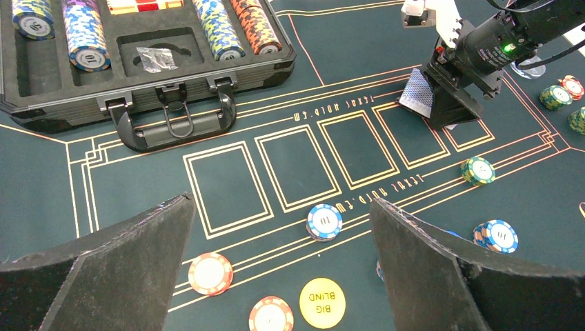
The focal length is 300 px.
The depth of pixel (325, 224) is 33.6cm.
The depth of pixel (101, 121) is 36.4cm.
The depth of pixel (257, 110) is 40.9cm.
